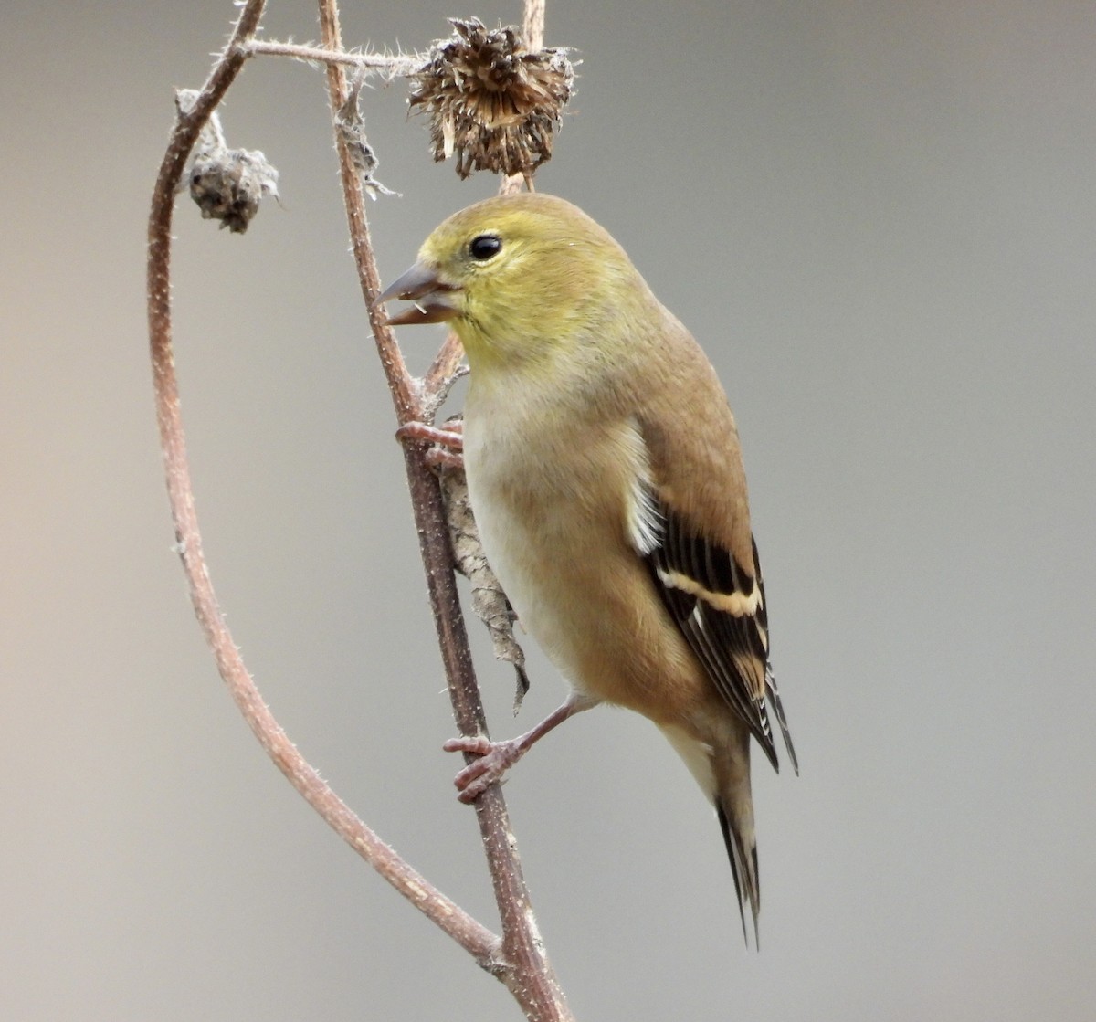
The dried leaf fragment at [482, 578] length? A rough figure will do. Approx. 4 cm.
Would a 6 cm slot accommodate the american goldfinch at [608, 495] widthwise? Yes or no? Yes.
Length of the american goldfinch at [608, 495] (longest side)? A rough figure will do. Approx. 12 cm.
